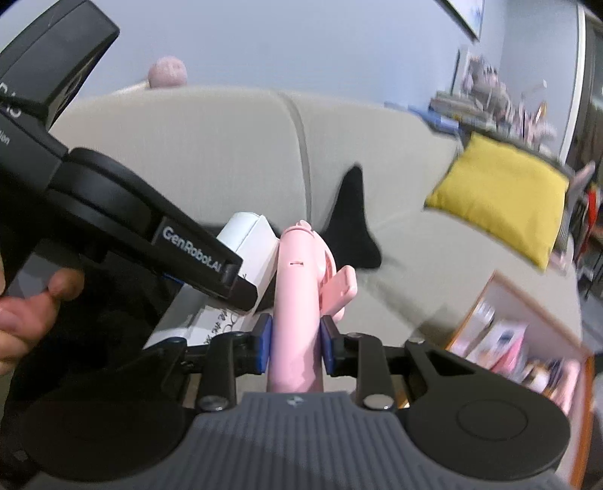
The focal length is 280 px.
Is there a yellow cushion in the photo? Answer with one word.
Yes
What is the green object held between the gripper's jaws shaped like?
The object between the jaws is pink, not green, and it has a long, rounded shape.
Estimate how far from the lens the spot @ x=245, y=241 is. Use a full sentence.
The camera is separated from the spot @ x=245, y=241 by 19.0 centimetres.
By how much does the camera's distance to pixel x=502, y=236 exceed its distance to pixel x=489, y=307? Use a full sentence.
The extra depth of pixel x=502, y=236 over pixel x=489, y=307 is 32.7 centimetres.
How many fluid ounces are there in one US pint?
One US pint contains 16 US fluid ounces.
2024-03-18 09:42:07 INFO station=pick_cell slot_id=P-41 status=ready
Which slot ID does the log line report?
Slot P-41
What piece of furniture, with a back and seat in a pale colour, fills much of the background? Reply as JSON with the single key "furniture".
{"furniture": "sofa"}
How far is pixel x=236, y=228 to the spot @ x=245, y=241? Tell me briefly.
Straight-line distance, pixel x=236, y=228 to the spot @ x=245, y=241: 1.3 centimetres.
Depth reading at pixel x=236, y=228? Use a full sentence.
Pixel x=236, y=228 is at a depth of 19.5 centimetres.
